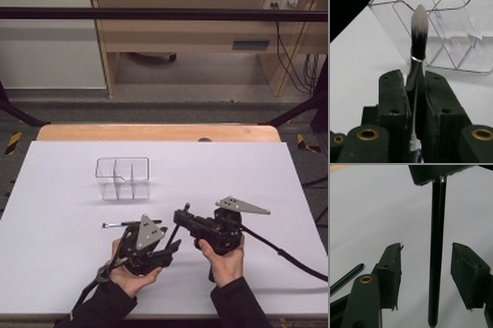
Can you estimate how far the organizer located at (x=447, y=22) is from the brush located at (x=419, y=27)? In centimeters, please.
17.0
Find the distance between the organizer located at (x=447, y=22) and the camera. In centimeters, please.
25.5
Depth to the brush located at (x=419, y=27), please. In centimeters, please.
9.2
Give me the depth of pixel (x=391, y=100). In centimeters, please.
8.8
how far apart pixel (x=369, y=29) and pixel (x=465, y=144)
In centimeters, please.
46.2
